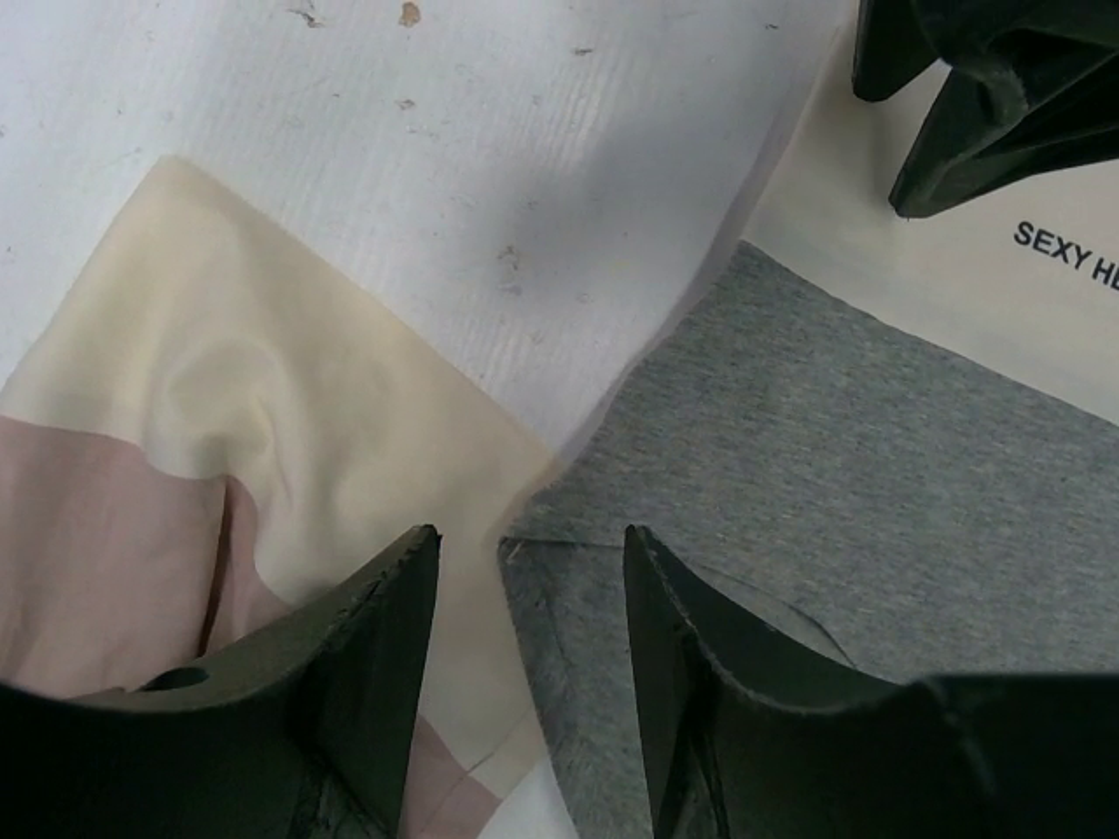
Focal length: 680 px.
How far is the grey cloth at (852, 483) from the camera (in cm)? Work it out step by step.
True span ≈ 16.8 cm
Opposite edges: (511, 608), (1068, 406)
Apparent span = √((1068 − 511)² + (608 − 406)²) = 592 px
Depth = focal length × true span / apparent span = 680 × 16.8 / 592 = 19.3 cm
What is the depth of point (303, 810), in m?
0.069
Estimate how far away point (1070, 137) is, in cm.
12.9
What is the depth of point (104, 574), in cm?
17.5
